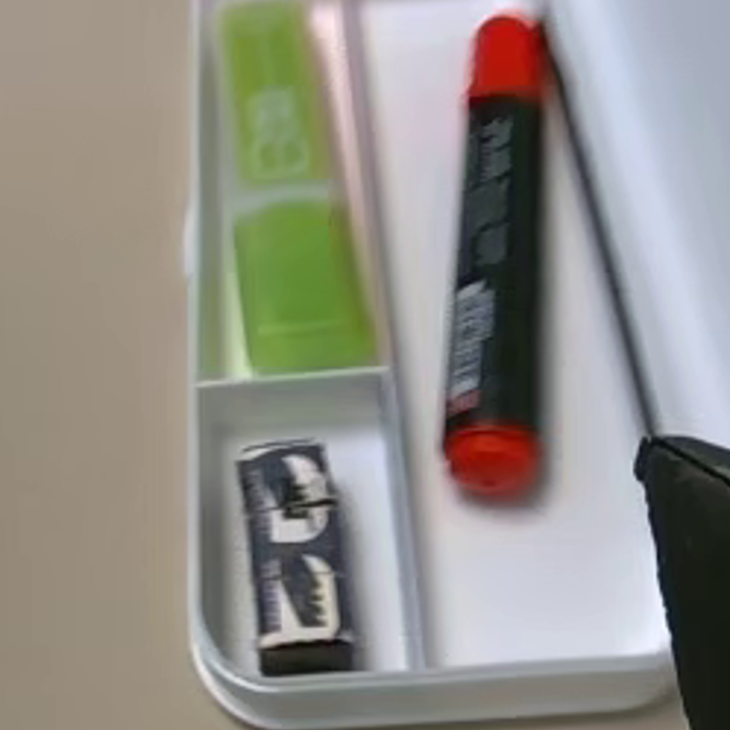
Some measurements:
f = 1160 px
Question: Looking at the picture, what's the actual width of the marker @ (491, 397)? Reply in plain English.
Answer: My estimate is 16 mm.

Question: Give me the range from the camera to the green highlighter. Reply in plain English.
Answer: Close to 237 mm.

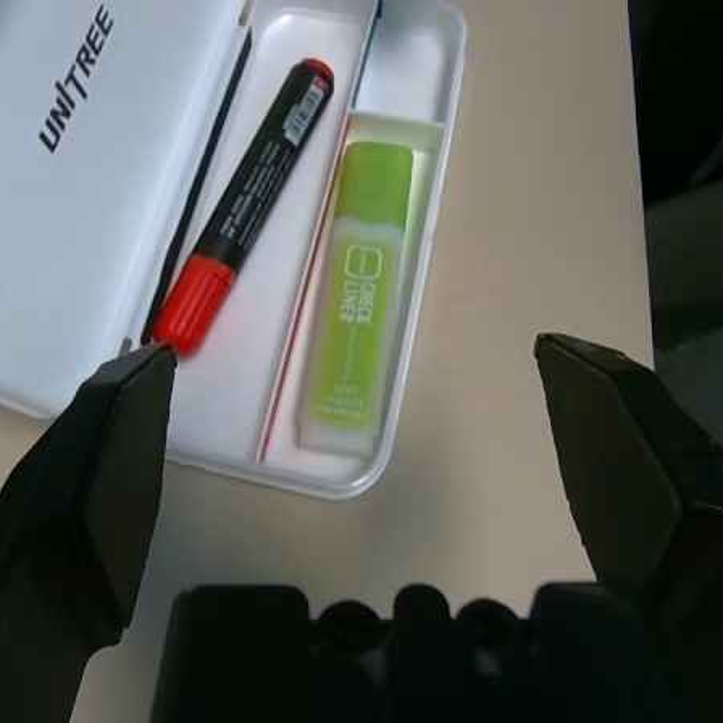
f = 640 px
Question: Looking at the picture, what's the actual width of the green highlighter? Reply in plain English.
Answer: My estimate is 25 mm.

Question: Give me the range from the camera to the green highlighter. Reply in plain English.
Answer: Close to 206 mm.

